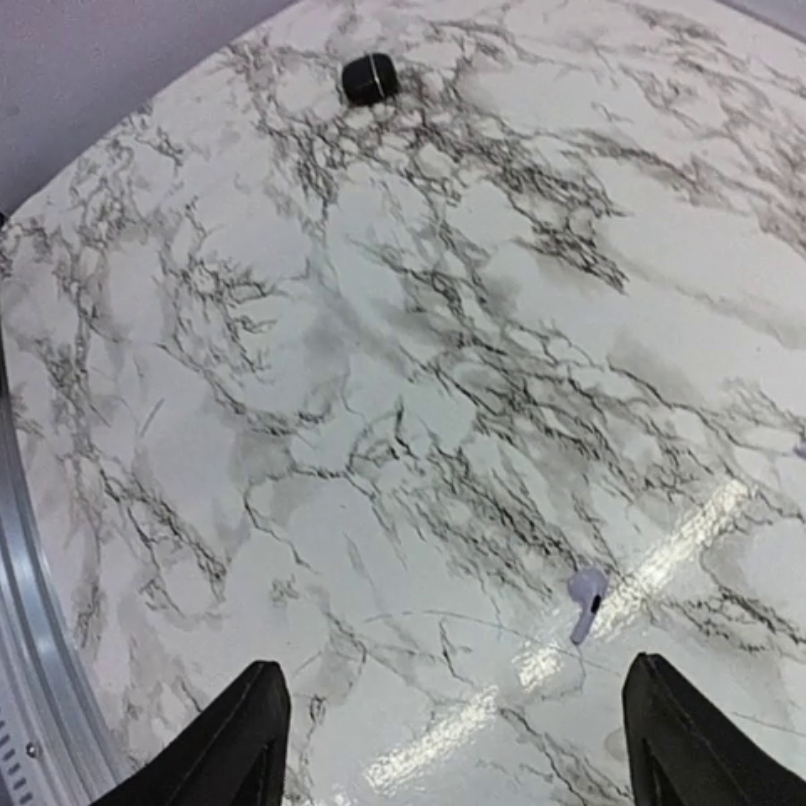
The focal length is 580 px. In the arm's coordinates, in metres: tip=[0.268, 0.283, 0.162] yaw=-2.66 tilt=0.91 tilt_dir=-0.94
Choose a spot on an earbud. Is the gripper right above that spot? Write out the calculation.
Earbud: pixel (588, 586)
Where the gripper would land: (524, 669)
Gap right in the picture ≈ 0.029 m
Gap up in the picture ≈ 0.033 m
Picture right, in the arm's axes = (cos(yaw), sin(yaw)) = (cos(-2.66), sin(-2.66)) = (-0.886, -0.463)
Picture up, in the arm's axes = (-sin(yaw), cos(yaw)) = (0.463, -0.886)
Move = gap right × picture right + gap up × picture up = 0.029 × (-0.886, -0.463) + 0.033 × (0.463, -0.886) = (-0.010, -0.043) m
Target = tip + move = (0.268, 0.283) + (-0.010, -0.043) = (0.258, 0.240) m
Distance to move = √((-0.010)² + (-0.043)²) = 0.044 m
Lined up (within 0.02 m)? 0.044 ≥ 0.02, so no
